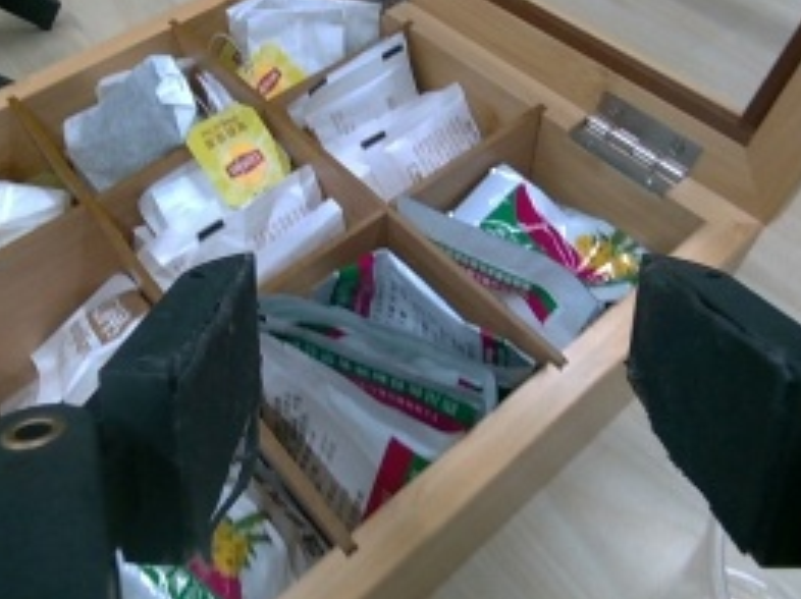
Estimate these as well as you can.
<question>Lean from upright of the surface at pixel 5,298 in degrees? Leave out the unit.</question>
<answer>1</answer>
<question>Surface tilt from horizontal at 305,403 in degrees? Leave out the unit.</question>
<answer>66</answer>
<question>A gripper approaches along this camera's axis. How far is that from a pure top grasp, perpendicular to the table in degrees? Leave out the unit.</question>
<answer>33</answer>
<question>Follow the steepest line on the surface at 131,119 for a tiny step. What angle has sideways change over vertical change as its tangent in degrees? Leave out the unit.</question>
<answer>57</answer>
